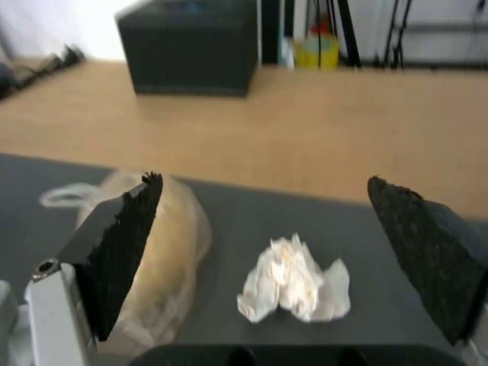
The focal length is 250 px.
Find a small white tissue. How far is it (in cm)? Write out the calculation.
Position in the image: (287, 278)
Edges: (247, 278), (348, 277)
Apparent span = sqrt((348 - 247)^2 + (278 - 277)^2) = 101 px
Actual span: about 7.8 cm
Depth = focal length * actual span / apparent span = 250 * 7.8 / 101 = 19.3 cm
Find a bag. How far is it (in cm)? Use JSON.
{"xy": [156, 305], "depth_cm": 16.1}
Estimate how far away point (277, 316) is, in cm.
18.5
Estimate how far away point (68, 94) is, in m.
0.457
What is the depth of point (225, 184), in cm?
27.4
